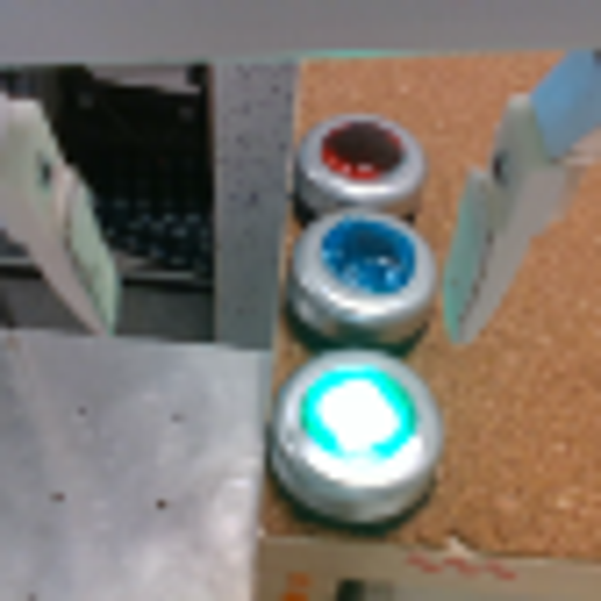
(1) Pick the nearer of pixel <232, 110> and the green button. Format: JSON
Solution: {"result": "green button"}
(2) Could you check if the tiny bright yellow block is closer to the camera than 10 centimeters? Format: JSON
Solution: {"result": null}
(3) Q: distance between the blue button seen at <361, 268> and pixel <232, 304>? Answer in centimetres. Format: JSON
Solution: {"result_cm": 136.6}
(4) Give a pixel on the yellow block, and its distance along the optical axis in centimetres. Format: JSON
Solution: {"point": null, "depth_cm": null}
(5) Find the red button. Give the pixel, then the depth in centimetres. Format: JSON
Solution: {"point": [361, 160], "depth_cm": 38.4}
